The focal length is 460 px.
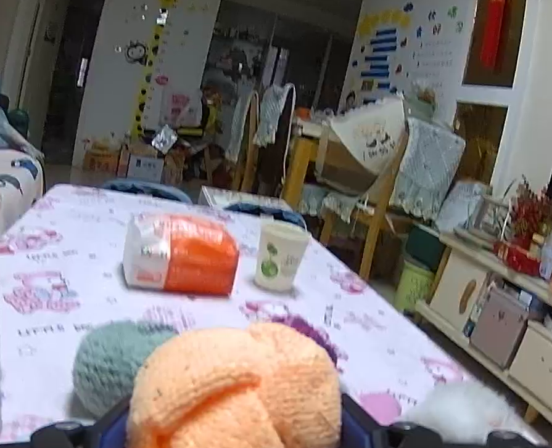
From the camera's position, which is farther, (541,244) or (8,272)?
(541,244)

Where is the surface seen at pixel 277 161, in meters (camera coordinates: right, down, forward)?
(0.008, -0.296, 2.158)

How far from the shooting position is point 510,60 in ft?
5.720

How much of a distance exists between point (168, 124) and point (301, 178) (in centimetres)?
195.1

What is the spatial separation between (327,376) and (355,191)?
1911 millimetres

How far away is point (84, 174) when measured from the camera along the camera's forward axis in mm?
3261

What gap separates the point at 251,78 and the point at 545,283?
11.709 ft

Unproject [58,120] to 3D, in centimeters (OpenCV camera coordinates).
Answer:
(-192.9, -99.8, 378.5)

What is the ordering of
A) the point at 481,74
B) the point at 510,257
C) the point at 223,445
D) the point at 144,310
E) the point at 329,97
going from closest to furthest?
1. the point at 223,445
2. the point at 144,310
3. the point at 510,257
4. the point at 481,74
5. the point at 329,97

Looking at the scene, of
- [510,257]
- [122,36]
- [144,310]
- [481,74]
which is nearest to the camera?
[144,310]

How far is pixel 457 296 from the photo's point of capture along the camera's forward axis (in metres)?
1.530

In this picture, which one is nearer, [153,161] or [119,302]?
[119,302]

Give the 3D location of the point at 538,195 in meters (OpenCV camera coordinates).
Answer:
(0.990, -0.144, 1.546)

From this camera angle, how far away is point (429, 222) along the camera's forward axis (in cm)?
188.0

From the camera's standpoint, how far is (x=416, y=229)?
6.063 feet

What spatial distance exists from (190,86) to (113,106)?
25.11 inches

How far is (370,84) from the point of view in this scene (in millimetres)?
2832

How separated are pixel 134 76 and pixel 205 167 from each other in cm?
98.1

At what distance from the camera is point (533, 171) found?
5.194 ft

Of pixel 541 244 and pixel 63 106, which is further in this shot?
pixel 63 106

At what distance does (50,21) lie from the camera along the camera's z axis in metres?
3.399

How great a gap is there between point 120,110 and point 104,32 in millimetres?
677

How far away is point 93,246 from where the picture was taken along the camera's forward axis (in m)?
0.533
